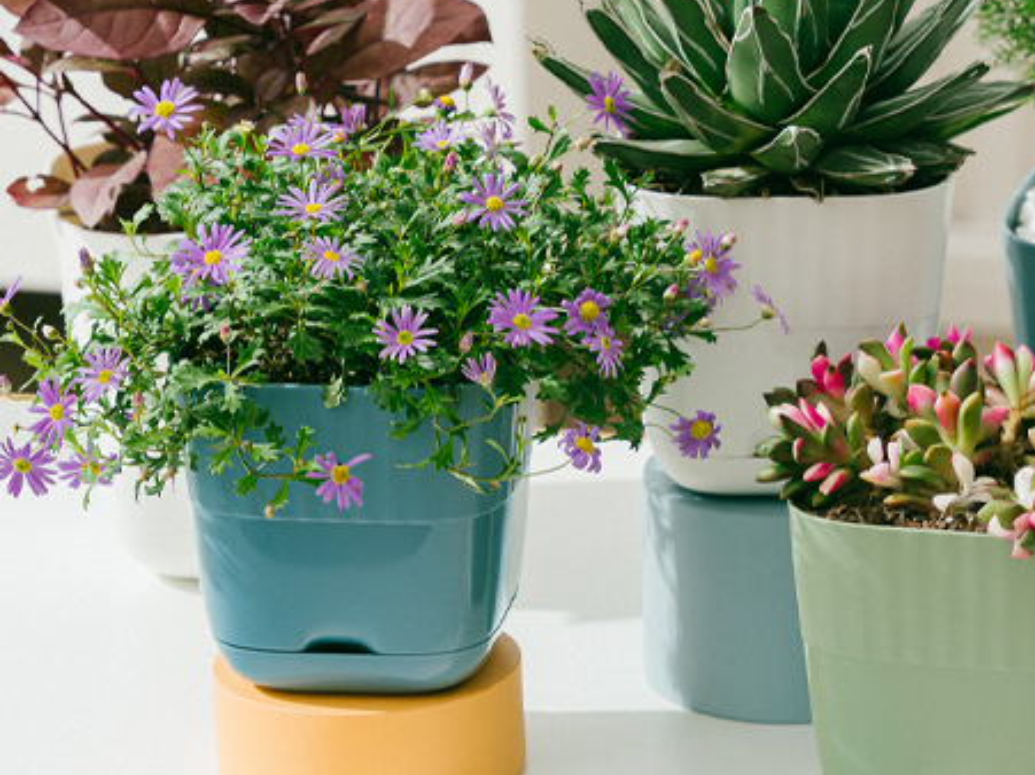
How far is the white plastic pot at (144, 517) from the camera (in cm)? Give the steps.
Edge pixels: (116, 230), (137, 561)
Physical span ≈ 12.9 cm
Span in pixels = √((137 - 116)² + (561 - 230)²) = 332 px
Focal length ≈ 4740 px
Distance from the camera = focal length · physical span / span in pixels = 4740 · 12.9 / 332 = 184.2 cm
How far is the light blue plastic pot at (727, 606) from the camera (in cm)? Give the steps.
Edge pixels: (650, 459), (808, 722)
Physical span ≈ 11.2 cm
Span in pixels = √((808 - 650)² + (722 - 459)²) = 307 px
Distance from the camera = focal length · physical span / span in pixels = 4740 · 11.2 / 307 = 172.9 cm
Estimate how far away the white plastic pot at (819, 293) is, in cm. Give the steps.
Edge pixels: (770, 196), (770, 495)
Physical span ≈ 10.8 cm
Span in pixels = 495 - 196 = 299 px
Distance from the camera = focal length · physical span / span in pixels = 4740 · 10.8 / 299 = 171.2 cm
